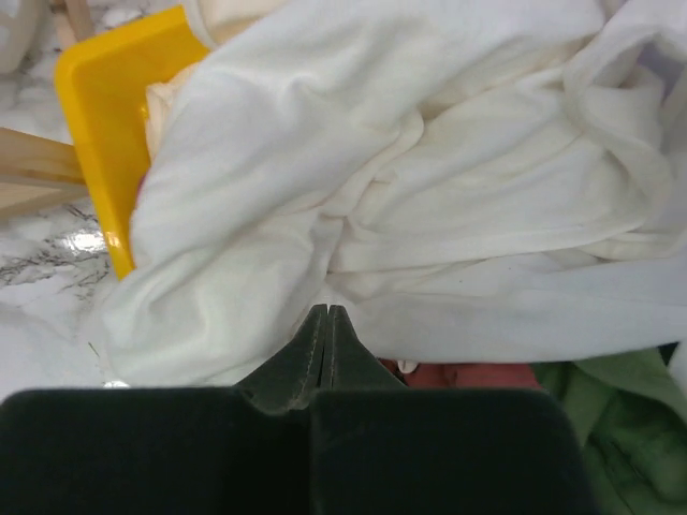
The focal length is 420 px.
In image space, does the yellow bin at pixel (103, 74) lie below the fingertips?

no

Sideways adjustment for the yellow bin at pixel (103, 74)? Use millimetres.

left: 132 millimeters

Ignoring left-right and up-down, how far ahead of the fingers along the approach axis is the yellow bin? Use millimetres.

155 millimeters

